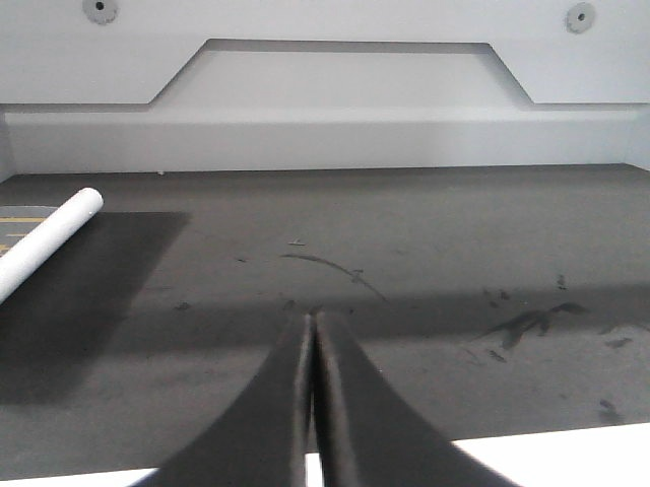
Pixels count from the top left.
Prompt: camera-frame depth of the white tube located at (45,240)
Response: It's 22.3 inches away.

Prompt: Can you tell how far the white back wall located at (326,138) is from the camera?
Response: I'd say 38.8 inches.

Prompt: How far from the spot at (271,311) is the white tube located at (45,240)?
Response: ~11.2 inches

